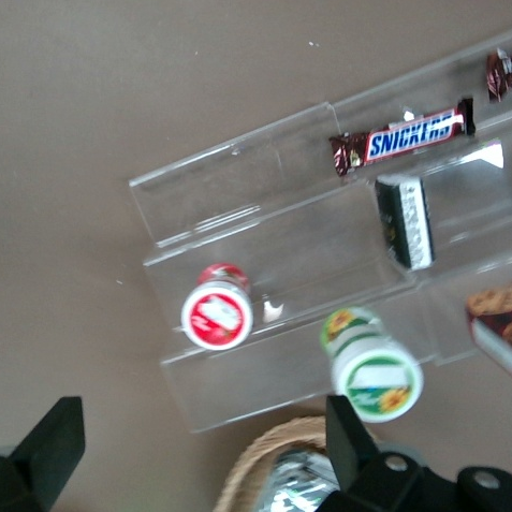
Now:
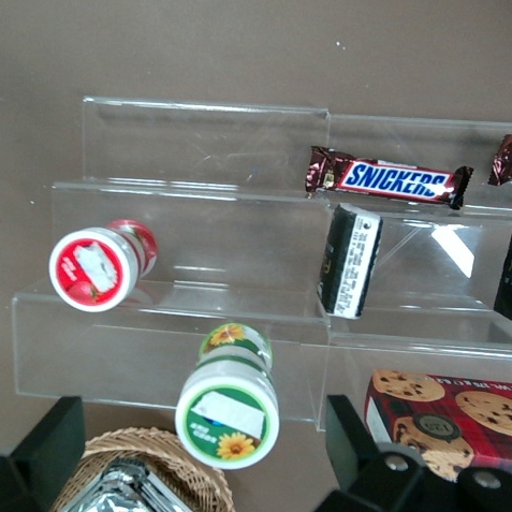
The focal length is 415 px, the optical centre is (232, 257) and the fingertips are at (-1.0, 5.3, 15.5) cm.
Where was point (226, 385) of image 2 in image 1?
[367, 359]
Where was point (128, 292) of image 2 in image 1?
[251, 321]
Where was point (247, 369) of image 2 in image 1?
[373, 340]
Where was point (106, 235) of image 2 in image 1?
[217, 286]
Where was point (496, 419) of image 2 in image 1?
out of view
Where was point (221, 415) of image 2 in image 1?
[374, 381]
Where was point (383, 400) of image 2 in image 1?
[486, 319]
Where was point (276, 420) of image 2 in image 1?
[415, 367]
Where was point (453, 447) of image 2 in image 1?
out of view
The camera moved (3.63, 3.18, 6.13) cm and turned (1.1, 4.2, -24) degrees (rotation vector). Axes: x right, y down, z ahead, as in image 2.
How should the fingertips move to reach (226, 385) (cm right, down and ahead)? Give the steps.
In image 1: (367, 359)
Lens distortion: small
With the camera's turn undone = (367, 359) rotated by (-1.1, -4.2, 24) degrees = (282, 405)
Disparity in x = 282 - 226 = 56 px
Pixels from centre = 282 - 232 = 50 px
Depth = (focal length * move right - pixels from centre * move ahead) / disparity = (415 * 3.63 - 50 * 6.13) / 56 = (1506.45 - 306.5) / 56 = 1199.95 / 56 = 21.4 cm
Right of the camera = (x - centre x) * depth / focal length = (226 - 232) * 21.4 / 415 = -0.3 cm
Down from the camera = (y - centre y) * depth / focal length = (385 - 257) * 21.4 / 415 = 6.6 cm
Offset = (right, down, depth) - fingertips = (-0.3, 6.6, 21.4) - (-1.0, 5.3, 15.5) = (0.7, 1.3, 5.9) cm
Would closing now pinch that exact spot? no
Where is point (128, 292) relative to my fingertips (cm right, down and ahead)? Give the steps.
In image 1: (251, 321)
Lens distortion: small
With the camera's turn undone = (251, 321) rotated by (-1.1, -4.2, 24) degrees = (192, 325)
Disparity in x = 192 - 128 = 64 px
Pixels from centre = 192 - 232 = -40 px
Depth = (focal length * move right - pixels from centre * move ahead) / disparity = (415 * 3.63 - (-40) * 6.13) / 64 = (1506.45 - (-245.2)) / 64 = 1751.65 / 64 = 27.4 cm
Right of the camera = (x - centre x) * depth / focal length = (128 - 232) * 27.4 / 415 = -6.9 cm
Down from the camera = (y - centre y) * depth / focal length = (292 - 257) * 27.4 / 415 = 2.3 cm
Offset = (right, down, depth) - fingertips = (-6.9, 2.3, 27.4) - (-1.0, 5.3, 15.5) = (-5.9, -3.0, 11.9) cm
Would closing now pinch that exact spot? no
